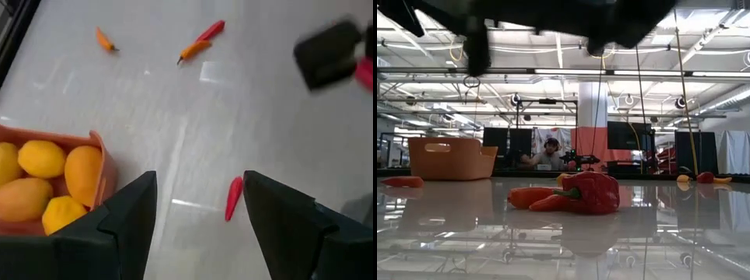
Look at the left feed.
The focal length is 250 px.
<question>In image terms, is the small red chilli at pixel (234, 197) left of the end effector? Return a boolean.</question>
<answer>false</answer>
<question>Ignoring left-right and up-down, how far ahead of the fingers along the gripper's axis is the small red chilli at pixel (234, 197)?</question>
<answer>Looks like 170mm.</answer>
